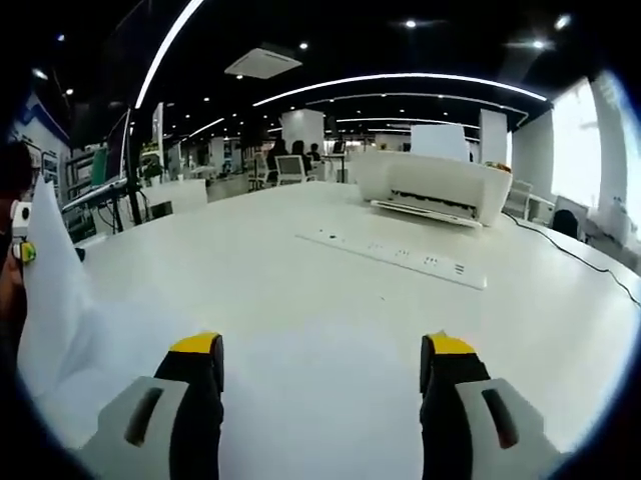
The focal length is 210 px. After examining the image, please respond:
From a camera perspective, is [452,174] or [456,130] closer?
[452,174]

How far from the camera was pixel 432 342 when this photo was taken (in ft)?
0.285

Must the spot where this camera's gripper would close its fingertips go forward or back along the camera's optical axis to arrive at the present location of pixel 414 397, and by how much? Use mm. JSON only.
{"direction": "back", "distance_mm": 31}

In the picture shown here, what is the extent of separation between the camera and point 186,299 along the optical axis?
7.39 inches

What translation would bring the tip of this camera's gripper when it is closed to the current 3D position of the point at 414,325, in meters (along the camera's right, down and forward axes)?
(0.068, 0.015, 0.030)

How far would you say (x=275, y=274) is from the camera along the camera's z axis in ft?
0.783

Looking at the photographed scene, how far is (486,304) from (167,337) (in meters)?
0.313

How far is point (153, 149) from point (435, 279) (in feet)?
11.805

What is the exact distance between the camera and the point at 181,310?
171 mm

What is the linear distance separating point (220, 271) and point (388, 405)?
231 millimetres

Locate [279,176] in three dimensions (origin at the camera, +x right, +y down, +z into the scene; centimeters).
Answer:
(-61.8, -99.6, 302.2)

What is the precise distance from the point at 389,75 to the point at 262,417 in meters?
4.346

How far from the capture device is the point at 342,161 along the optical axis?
3.306 metres

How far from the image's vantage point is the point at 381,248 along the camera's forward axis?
0.979 feet

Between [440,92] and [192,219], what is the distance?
5302 millimetres

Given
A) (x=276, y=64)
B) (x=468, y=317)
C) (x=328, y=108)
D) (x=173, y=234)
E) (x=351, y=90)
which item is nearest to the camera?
(x=468, y=317)

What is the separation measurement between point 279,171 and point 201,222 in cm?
277.8

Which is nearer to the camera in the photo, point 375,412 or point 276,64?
point 375,412

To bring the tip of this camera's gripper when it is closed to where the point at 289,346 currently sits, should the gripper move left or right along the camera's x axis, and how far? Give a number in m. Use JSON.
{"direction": "left", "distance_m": 0.035}

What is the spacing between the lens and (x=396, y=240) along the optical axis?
0.323 meters

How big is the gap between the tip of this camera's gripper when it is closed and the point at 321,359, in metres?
0.031

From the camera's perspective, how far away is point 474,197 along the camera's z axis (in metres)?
0.407

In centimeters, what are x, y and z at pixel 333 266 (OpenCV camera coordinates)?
(1.4, 2.9, 25.5)

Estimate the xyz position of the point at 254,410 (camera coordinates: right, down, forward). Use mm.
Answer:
(-40, 101, 92)

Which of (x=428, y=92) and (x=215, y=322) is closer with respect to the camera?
(x=215, y=322)

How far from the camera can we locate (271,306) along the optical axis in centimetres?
18.8

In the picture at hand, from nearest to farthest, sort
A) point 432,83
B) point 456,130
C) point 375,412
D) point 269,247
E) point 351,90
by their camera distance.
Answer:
point 375,412 → point 269,247 → point 456,130 → point 432,83 → point 351,90
